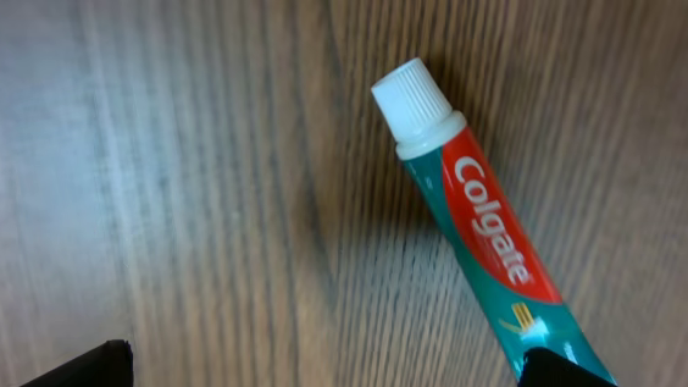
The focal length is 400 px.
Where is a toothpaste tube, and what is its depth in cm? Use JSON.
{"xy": [532, 322], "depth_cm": 13.0}
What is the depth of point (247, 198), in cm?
13.9
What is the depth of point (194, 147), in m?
0.134
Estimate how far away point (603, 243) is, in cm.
13.8
